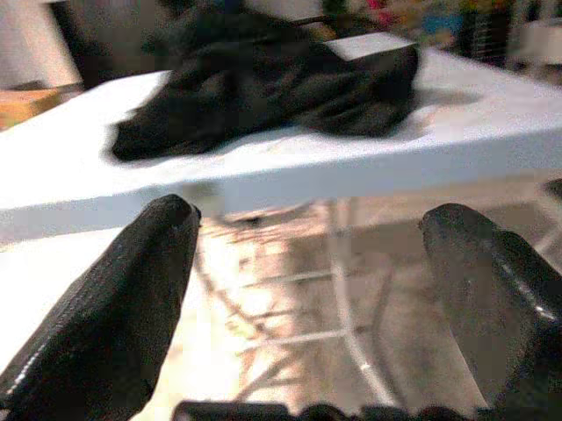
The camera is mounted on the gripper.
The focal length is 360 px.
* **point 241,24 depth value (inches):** 15
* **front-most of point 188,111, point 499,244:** point 499,244
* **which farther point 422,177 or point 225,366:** point 225,366
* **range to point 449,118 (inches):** 13
